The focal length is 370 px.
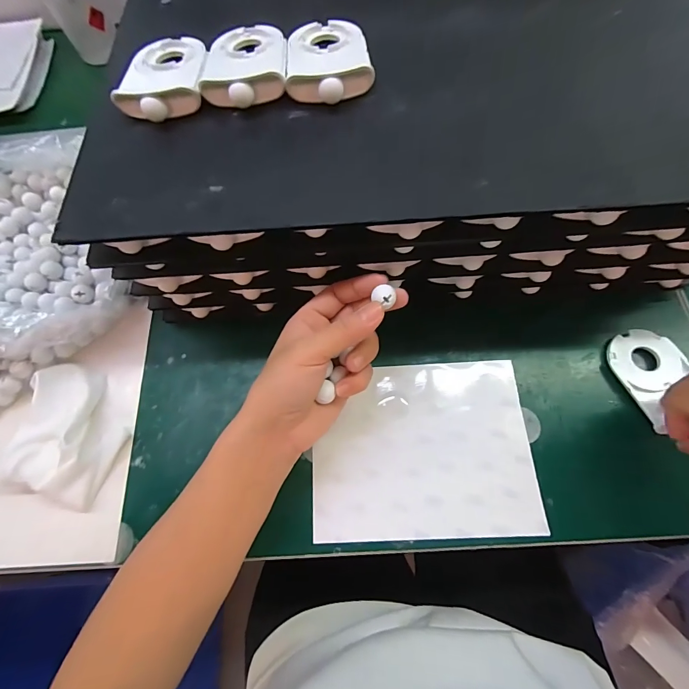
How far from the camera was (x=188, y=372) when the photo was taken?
33.4cm

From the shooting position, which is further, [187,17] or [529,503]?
[187,17]

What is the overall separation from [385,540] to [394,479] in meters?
0.04

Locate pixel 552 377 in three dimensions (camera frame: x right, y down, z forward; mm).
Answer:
(176, 28, 311)

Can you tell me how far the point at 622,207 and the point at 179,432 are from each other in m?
0.35

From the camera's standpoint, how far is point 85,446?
0.964 feet

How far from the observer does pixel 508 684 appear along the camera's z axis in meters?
0.30

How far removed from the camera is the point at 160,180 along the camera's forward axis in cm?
23.9

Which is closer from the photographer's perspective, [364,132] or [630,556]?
[364,132]

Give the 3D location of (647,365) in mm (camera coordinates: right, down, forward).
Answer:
(256, 18, 311)

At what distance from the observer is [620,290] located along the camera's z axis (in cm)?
32.8

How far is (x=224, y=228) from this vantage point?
223 mm

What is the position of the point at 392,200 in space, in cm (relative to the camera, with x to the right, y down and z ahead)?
(3.0, -9.0, 23.1)

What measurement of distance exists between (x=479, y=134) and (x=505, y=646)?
1.363ft

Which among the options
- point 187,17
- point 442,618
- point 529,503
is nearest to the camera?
point 529,503

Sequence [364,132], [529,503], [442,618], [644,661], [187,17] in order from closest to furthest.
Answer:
[364,132] → [529,503] → [187,17] → [442,618] → [644,661]

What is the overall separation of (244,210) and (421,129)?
0.13m

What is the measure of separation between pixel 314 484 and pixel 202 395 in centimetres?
12.5

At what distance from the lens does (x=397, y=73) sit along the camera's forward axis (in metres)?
0.26

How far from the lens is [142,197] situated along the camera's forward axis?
9.24 inches

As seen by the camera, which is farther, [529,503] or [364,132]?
[529,503]

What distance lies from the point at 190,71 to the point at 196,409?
0.852ft

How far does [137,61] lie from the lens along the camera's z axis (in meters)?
0.27
